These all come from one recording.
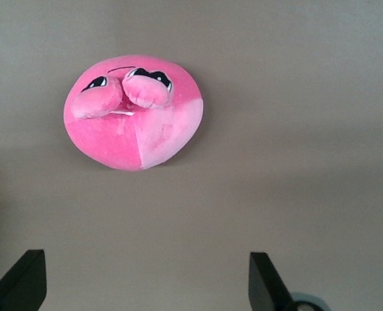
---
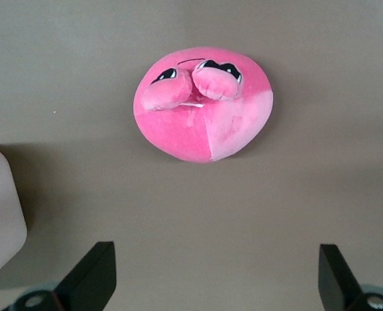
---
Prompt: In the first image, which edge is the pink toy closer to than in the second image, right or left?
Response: Left

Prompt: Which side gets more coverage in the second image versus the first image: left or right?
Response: Left

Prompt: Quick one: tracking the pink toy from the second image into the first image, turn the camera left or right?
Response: Left

